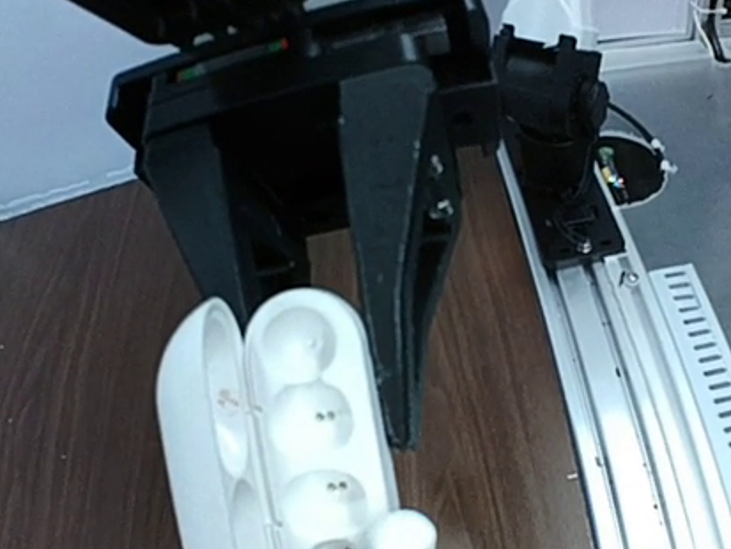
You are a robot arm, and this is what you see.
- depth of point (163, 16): 0.089 metres
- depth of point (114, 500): 0.416 metres
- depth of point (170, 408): 0.101 metres
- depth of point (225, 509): 0.095 metres
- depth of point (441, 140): 0.137 metres
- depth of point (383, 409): 0.118 metres
